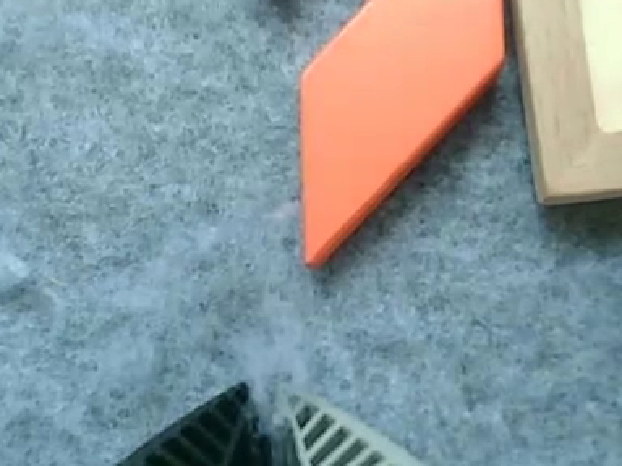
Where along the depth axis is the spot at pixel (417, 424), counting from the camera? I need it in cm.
Roughly 13.0 centimetres from the viewpoint.
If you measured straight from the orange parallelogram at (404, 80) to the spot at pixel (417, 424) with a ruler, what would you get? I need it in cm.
Somewhere around 6.1 centimetres.
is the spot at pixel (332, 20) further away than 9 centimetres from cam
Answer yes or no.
Yes.
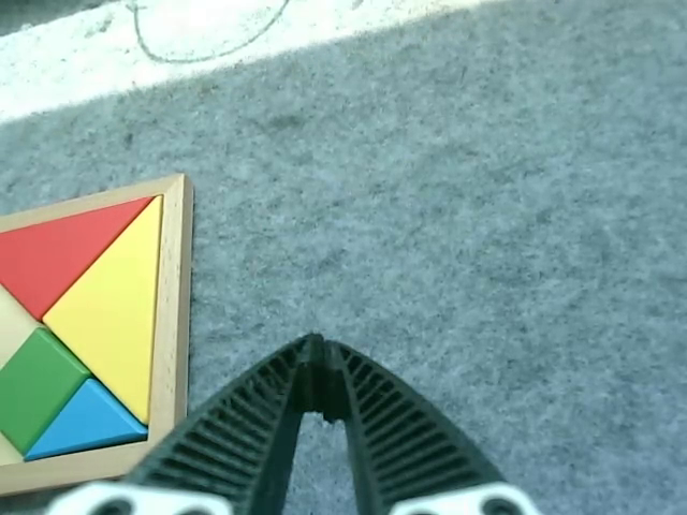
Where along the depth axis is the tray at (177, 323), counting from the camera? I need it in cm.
Roughly 18.1 centimetres from the viewpoint.
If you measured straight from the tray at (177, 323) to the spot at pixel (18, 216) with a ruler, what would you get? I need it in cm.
Somewhere around 10.4 centimetres.
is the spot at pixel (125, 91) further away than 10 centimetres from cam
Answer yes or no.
Yes.
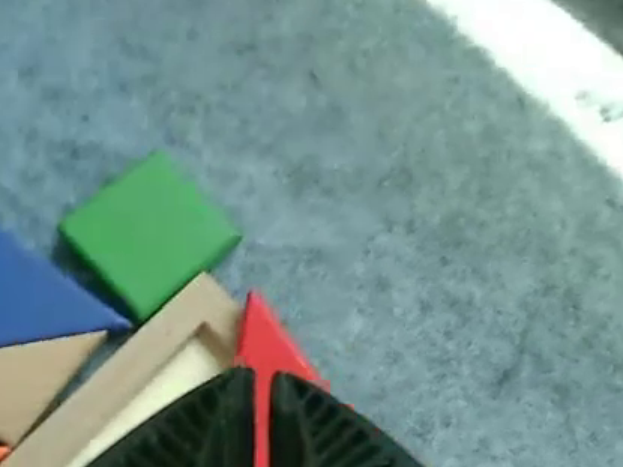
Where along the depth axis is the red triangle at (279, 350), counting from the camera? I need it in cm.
Roughly 17.2 centimetres from the viewpoint.
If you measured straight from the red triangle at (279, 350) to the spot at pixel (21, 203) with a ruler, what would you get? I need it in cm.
Somewhere around 8.2 centimetres.
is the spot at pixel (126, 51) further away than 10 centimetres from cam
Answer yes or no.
Yes.
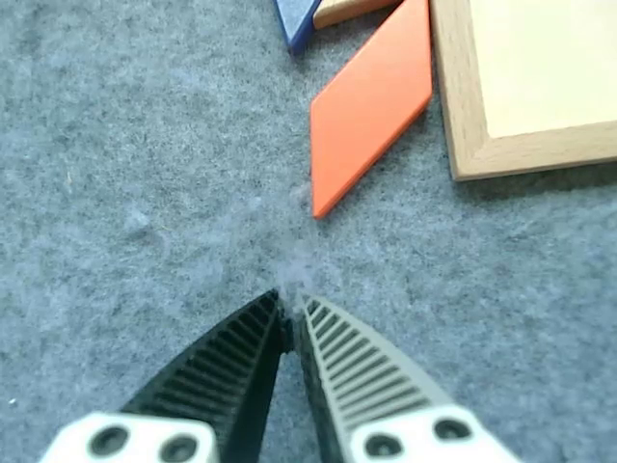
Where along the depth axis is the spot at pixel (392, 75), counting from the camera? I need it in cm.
Roughly 12.6 centimetres from the viewpoint.
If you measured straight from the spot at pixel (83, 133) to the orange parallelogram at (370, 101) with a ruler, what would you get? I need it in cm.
Somewhere around 9.7 centimetres.
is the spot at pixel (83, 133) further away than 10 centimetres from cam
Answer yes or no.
Yes.
